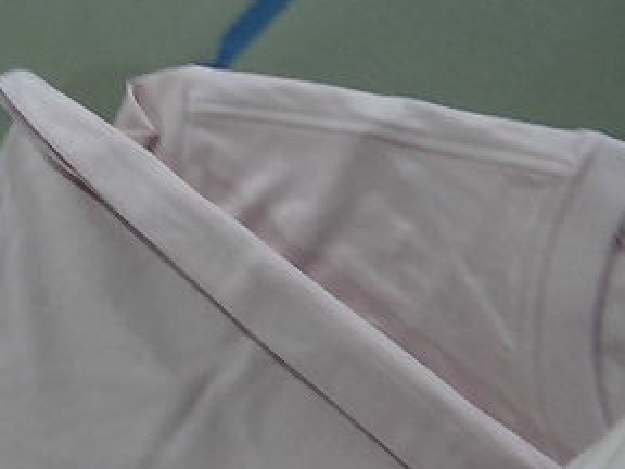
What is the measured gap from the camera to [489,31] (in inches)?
12.43

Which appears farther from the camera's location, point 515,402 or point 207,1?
point 207,1

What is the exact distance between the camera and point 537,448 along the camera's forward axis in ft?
0.978

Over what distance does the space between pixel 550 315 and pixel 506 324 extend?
1.3cm

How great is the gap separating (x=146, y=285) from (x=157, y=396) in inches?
1.46

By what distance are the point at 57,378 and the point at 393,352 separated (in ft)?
0.383

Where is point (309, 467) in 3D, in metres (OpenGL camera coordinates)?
(-0.001, -0.072, -0.313)

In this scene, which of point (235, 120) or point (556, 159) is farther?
point (235, 120)

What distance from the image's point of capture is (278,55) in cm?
33.3

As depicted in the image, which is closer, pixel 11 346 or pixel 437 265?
pixel 437 265

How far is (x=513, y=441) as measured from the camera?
0.984ft

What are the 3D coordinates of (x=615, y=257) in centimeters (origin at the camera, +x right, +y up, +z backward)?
(8.7, -0.7, -30.0)

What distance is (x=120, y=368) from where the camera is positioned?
0.334m

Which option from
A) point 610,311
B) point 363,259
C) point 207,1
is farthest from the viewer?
point 207,1

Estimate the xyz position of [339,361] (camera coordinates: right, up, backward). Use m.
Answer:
(0.008, -0.039, -0.314)

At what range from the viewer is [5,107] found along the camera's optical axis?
332 millimetres

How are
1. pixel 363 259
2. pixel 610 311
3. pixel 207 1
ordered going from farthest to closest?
pixel 207 1 > pixel 363 259 > pixel 610 311

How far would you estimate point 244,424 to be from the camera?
1.050 feet

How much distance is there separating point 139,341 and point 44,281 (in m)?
0.043

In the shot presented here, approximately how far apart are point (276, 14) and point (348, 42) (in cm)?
2.7

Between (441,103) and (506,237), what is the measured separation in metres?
0.047

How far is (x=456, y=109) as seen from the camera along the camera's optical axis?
0.316 metres

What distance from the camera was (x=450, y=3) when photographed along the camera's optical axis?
12.60 inches
